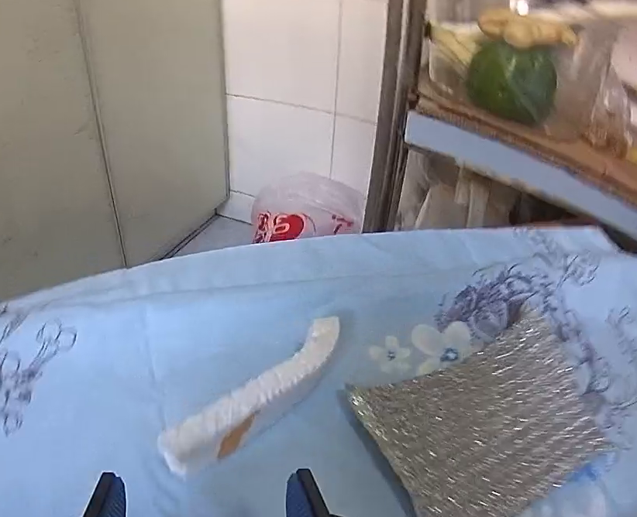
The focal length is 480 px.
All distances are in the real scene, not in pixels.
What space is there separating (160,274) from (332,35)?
781 millimetres

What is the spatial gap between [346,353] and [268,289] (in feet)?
0.172

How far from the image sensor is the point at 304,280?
10.12 inches

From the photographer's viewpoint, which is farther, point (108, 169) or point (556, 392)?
point (108, 169)

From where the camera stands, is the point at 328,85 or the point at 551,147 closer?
the point at 551,147

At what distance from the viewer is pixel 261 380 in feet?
0.583

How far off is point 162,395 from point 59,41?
0.610 meters

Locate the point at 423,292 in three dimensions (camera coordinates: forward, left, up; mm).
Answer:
(265, -59, -17)

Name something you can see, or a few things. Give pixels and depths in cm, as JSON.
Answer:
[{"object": "foam scrap", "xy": [252, 399], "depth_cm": 16.9}]

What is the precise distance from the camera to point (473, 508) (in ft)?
0.558

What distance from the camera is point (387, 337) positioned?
9.68 inches

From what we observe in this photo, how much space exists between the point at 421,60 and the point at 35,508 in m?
0.496

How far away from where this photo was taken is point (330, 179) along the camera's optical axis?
1.060 meters

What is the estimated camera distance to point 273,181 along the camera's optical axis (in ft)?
3.646

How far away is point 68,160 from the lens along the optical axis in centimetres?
66.1

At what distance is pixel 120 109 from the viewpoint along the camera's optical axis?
738 mm

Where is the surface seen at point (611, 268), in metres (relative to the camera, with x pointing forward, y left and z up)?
(0.308, -0.219, 0.006)

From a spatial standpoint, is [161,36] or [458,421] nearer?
[458,421]
